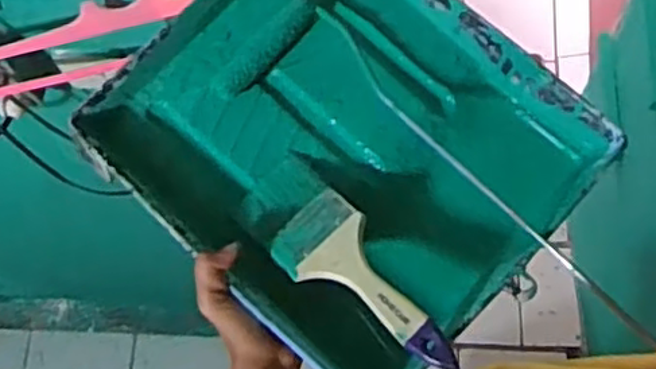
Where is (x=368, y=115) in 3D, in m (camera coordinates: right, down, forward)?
(0.034, -0.058, 0.665)

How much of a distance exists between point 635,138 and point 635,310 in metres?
0.40

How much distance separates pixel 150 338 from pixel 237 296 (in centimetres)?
182.4

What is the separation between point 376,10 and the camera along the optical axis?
69.2cm

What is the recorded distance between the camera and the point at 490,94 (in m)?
0.67

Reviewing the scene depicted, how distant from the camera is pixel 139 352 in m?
2.29

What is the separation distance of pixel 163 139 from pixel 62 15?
0.25 meters

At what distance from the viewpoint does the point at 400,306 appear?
0.57 m

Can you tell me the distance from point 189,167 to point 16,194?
1840 mm

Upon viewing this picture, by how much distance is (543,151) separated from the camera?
0.66 meters

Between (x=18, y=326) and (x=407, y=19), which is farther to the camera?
(x=18, y=326)

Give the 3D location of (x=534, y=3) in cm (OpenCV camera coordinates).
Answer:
(71.2, -62.7, 275.7)

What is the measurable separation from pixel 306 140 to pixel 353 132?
0.130 ft

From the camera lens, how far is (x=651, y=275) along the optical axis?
68.51 inches

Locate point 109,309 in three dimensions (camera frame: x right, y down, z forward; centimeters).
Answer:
(-63.8, 36.4, 236.9)

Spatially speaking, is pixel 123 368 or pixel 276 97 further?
pixel 123 368

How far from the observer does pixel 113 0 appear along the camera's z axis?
0.81 meters

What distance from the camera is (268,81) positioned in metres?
0.68

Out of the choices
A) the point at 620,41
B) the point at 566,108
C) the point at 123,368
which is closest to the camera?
the point at 566,108

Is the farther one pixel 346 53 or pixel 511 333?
pixel 511 333

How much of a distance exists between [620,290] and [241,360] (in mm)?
1509

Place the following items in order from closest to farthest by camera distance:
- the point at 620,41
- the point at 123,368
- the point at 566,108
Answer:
the point at 566,108 → the point at 620,41 → the point at 123,368

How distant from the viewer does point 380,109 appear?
2.183ft
